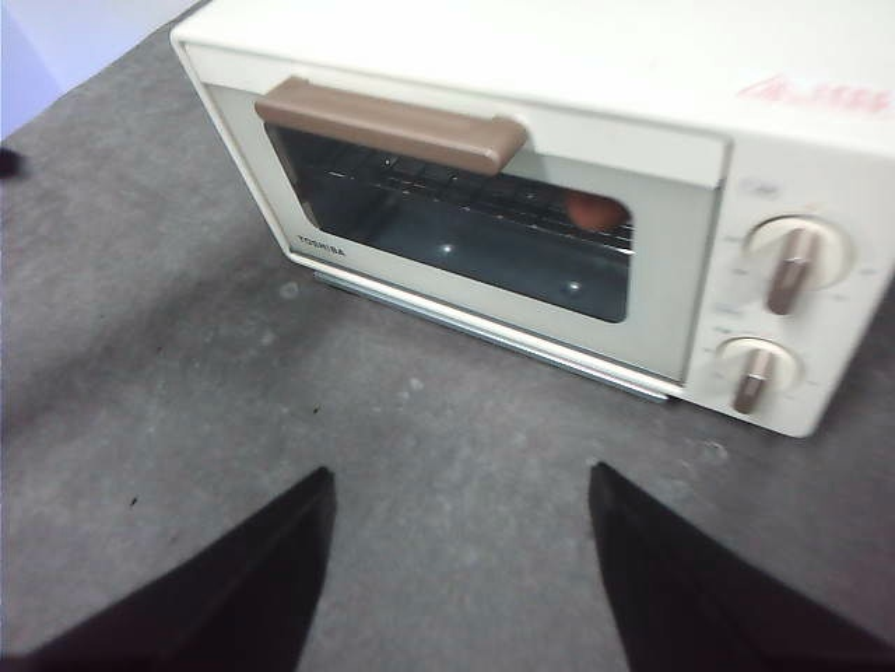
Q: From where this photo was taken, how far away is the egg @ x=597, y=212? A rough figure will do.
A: 33 cm
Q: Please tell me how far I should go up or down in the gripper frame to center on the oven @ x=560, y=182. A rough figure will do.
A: 3 cm up
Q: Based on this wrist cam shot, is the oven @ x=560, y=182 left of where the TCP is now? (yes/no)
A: No
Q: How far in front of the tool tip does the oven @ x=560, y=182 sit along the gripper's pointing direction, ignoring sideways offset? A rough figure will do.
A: 18 cm
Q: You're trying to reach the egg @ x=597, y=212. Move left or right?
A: Right
